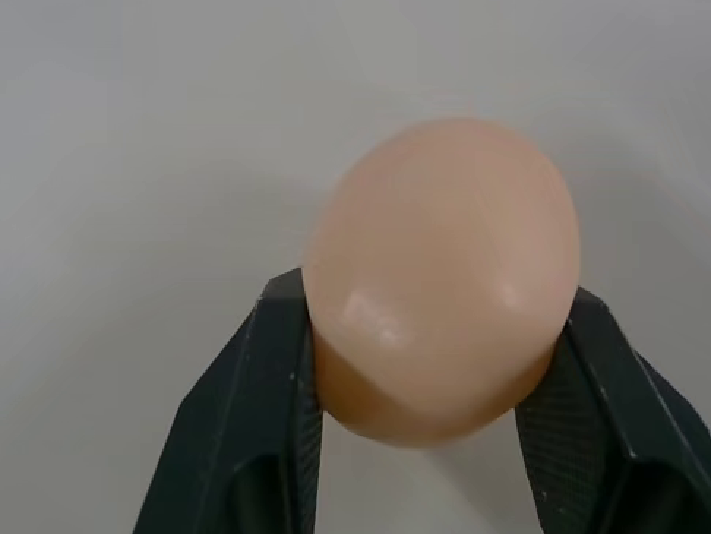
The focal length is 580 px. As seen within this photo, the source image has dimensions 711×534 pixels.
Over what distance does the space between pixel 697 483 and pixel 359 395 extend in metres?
0.04

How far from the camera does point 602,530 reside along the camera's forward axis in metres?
0.06

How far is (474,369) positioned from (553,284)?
1.5cm

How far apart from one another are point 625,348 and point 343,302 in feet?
0.11

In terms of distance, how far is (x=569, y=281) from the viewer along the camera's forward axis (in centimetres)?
7.3

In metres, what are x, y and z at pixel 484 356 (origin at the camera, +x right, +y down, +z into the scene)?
(0.015, 0.010, 0.068)

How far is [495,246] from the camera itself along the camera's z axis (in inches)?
2.69

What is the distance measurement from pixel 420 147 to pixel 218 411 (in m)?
0.04

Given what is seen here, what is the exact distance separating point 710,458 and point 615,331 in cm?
1.7

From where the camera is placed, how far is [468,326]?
67 mm

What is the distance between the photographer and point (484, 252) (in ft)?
0.22

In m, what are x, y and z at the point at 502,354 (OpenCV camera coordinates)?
(0.017, 0.010, 0.068)

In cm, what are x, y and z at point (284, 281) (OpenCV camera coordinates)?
(-1.0, 0.2, 8.1)

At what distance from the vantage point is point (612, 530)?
0.06 metres

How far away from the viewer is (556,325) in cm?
7.0

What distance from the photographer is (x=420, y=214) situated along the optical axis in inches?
2.77

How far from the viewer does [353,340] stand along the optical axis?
70 mm
